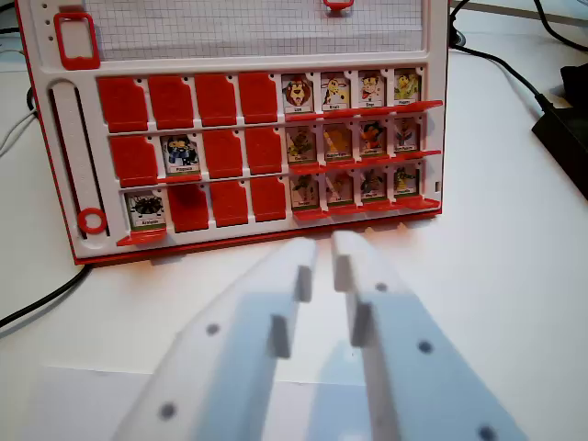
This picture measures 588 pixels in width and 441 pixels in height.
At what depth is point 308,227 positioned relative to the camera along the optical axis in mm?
275

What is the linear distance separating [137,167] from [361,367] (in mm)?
216

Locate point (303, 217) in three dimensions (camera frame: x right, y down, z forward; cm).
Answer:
(0.5, 0.5, 25.7)

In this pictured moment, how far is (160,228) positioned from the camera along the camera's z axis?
0.249 m

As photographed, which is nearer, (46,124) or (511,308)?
(46,124)

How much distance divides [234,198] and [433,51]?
20.2cm

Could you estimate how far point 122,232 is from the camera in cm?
23.9

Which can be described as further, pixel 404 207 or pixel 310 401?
pixel 404 207

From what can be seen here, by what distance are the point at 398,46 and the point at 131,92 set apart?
8.16 inches

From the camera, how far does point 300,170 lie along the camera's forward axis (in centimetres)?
25.1

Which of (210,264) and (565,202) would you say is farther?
(565,202)

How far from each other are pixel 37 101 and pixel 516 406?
1.276 feet

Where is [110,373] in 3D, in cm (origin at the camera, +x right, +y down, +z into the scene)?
(-12.5, 10.9, 21.3)

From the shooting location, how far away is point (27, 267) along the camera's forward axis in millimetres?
246

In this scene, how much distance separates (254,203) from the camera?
0.257 meters

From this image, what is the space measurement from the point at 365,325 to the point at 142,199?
0.217 meters

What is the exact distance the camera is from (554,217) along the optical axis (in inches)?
12.26

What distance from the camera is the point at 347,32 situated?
0.250 meters

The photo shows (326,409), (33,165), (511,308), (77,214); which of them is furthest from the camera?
(33,165)

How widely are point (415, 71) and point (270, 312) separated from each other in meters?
0.262

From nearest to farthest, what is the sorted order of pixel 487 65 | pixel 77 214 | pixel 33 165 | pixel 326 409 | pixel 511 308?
pixel 326 409
pixel 77 214
pixel 511 308
pixel 33 165
pixel 487 65

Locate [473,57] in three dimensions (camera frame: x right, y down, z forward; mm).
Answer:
(247, -217, 449)

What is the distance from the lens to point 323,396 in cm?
21.5
